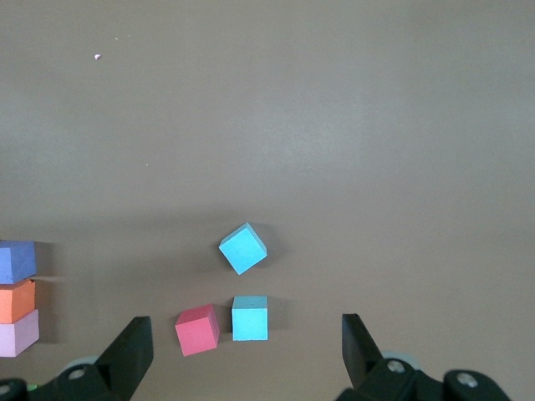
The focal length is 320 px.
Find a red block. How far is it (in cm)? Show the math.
Pixel: (197, 329)
Edge pixels: (192, 309), (203, 351)
Apparent size = sqrt((203 - 192)^2 + (351 - 309)^2) = 43 px
Physical size ≈ 7.6 cm
Distance from the camera = focal length * physical size / apparent size = 320 * 7.6 / 43 = 56.6 cm
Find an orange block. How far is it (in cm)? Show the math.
Pixel: (17, 296)
Edge pixels: (17, 283), (17, 320)
Apparent size = 320 - 283 = 37 px
Physical size ≈ 6.5 cm
Distance from the camera = focal length * physical size / apparent size = 320 * 6.5 / 37 = 56.2 cm
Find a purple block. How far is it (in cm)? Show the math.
Pixel: (17, 254)
Edge pixels: (18, 241), (18, 281)
Apparent size = 281 - 241 = 40 px
Physical size ≈ 6.7 cm
Distance from the camera = focal length * physical size / apparent size = 320 * 6.7 / 40 = 53.6 cm
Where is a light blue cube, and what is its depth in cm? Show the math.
Pixel: (244, 250)
Edge pixels: (232, 233), (254, 264)
Apparent size = sqrt((254 - 232)^2 + (264 - 233)^2) = 38 px
Physical size ≈ 6.6 cm
Distance from the camera = focal length * physical size / apparent size = 320 * 6.6 / 38 = 55.6 cm
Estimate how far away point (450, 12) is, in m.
0.576
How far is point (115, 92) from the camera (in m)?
0.569
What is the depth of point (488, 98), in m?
0.594
